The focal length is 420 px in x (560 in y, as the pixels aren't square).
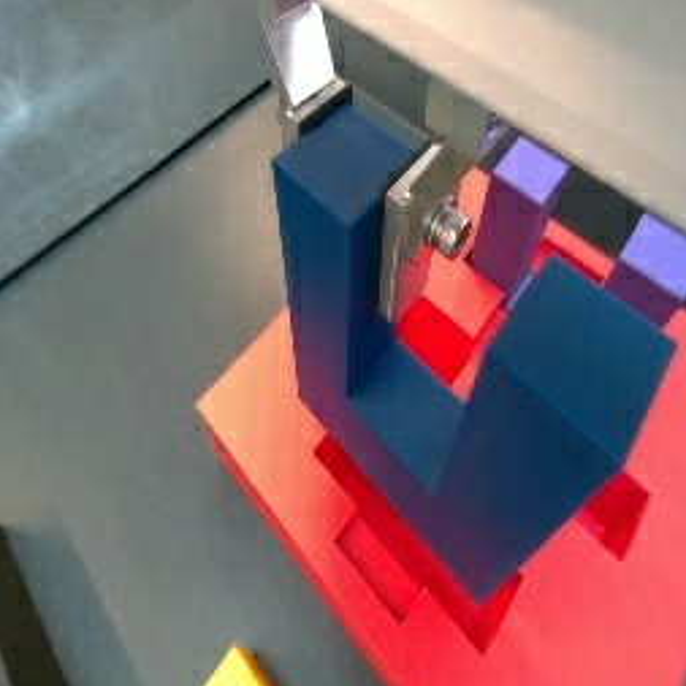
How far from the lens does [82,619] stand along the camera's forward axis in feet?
0.774

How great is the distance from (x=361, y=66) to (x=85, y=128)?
27.2 centimetres

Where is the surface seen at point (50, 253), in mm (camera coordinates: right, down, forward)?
(-252, -58, 356)

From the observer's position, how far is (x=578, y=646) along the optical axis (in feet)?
0.590

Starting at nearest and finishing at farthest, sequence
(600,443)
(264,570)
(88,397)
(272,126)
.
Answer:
(600,443) < (264,570) < (88,397) < (272,126)

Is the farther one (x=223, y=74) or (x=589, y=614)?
(x=223, y=74)

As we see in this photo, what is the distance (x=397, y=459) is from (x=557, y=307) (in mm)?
79

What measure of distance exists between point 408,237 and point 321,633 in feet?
0.600

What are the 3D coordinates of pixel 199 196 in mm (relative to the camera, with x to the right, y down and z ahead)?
(-131, -100, 383)

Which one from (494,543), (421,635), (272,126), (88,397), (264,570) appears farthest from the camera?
(272,126)

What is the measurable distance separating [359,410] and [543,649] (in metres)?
0.111

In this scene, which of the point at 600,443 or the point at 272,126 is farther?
the point at 272,126

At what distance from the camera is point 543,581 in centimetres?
19.1

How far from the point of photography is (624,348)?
0.100m

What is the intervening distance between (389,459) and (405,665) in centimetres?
6.9

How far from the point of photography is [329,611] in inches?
9.33

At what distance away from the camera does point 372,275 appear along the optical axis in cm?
13.9

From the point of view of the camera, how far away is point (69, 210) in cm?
36.1

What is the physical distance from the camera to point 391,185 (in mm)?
124

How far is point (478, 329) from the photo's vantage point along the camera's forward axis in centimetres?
25.1

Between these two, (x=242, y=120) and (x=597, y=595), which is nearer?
(x=597, y=595)

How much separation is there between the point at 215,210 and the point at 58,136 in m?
0.140

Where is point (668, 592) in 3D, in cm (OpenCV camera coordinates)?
(14.4, 8.3, 18.8)
